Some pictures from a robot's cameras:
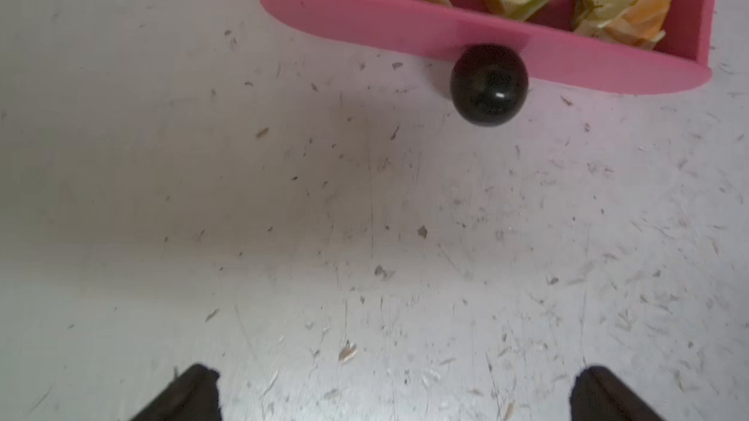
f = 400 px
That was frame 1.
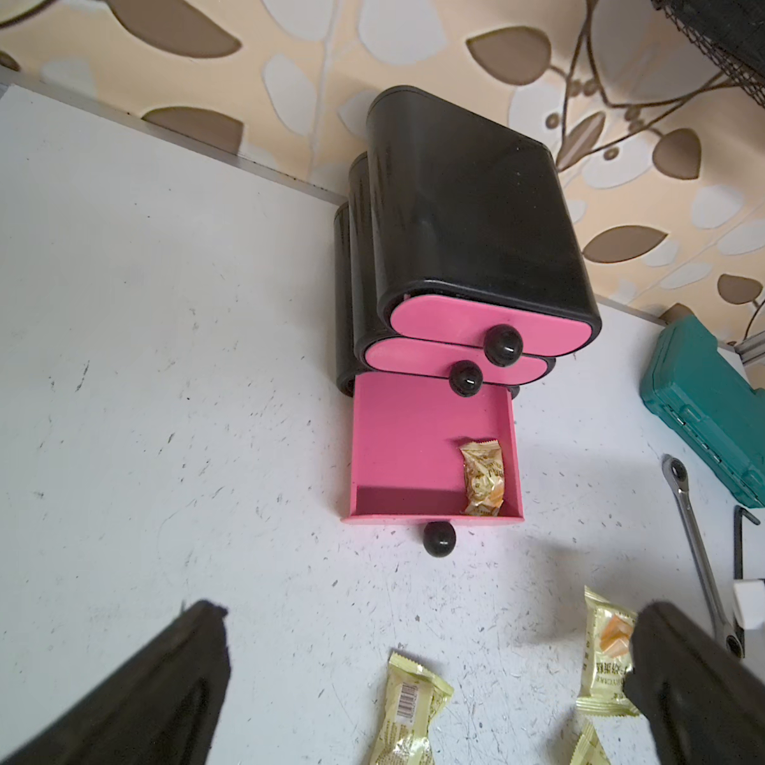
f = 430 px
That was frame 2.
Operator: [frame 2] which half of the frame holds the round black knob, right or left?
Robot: Right.
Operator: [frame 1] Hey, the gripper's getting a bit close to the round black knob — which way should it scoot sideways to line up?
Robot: Right.
